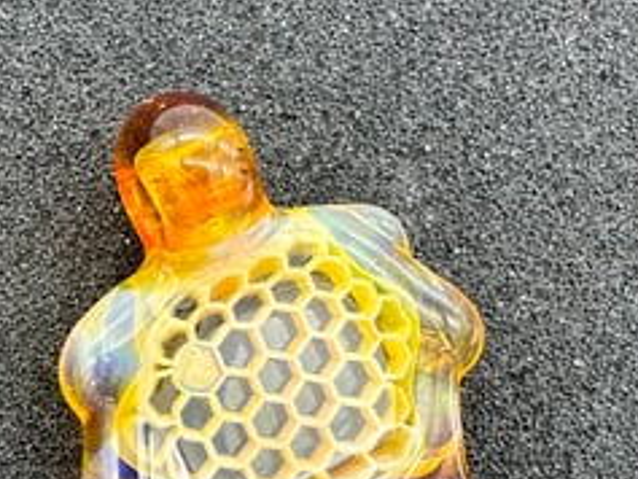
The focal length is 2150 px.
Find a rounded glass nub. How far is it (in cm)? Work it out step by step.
Position in the image: (187, 173)
Edge pixels: (149, 100), (222, 238)
Size in the image = √((222 - 149)² + (238 - 100)²) = 156 px
Real size ≈ 1.1 cm
Distance from the camera = focal length · real size / size in the image = 2150 · 1.1 / 156 = 15.2 cm
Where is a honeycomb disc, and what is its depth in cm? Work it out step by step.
Position in the image: (278, 388)
Edge pixels: (135, 466), (413, 313)
Size in the image = √((413 - 135)² + (466 - 313)²) = 317 px
Real size ≈ 2.3 cm
Distance from the camera = focal length · real size / size in the image = 2150 · 2.3 / 317 = 15.6 cm
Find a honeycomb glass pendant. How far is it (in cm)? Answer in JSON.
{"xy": [286, 434], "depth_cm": 15.5}
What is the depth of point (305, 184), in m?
0.175
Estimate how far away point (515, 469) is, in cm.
17.0
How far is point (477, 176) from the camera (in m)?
0.177
